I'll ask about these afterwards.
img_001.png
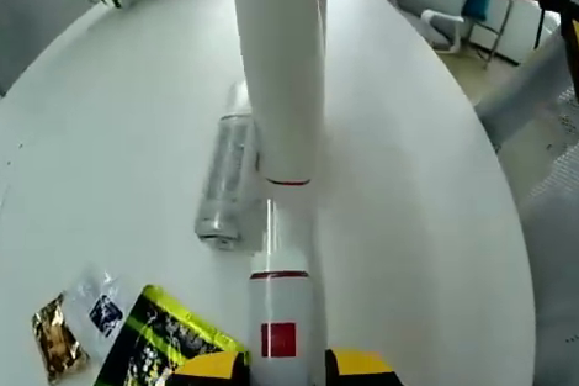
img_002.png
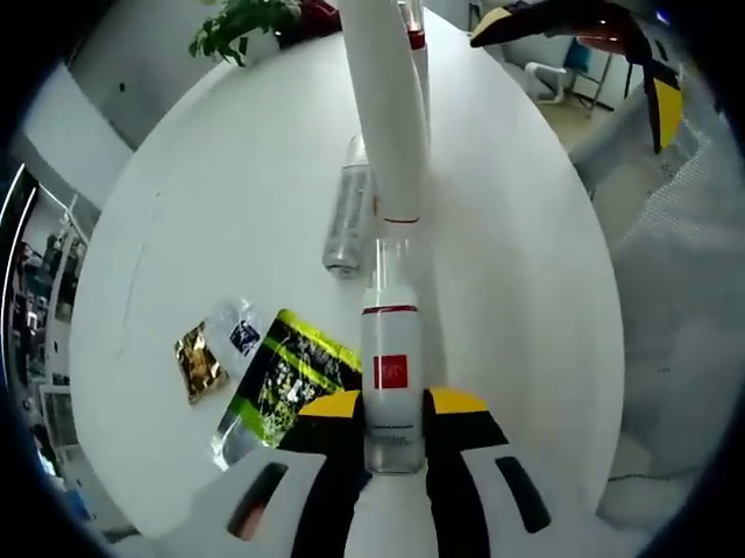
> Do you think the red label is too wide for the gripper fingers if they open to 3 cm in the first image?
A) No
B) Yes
A) No
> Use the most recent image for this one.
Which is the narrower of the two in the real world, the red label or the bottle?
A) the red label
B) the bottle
A) the red label
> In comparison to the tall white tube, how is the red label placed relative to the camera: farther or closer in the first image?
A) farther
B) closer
A) farther
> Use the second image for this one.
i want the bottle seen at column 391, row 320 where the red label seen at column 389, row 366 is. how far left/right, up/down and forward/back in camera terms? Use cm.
Left: 0.1 cm, down: 1.9 cm, back: 0.8 cm.
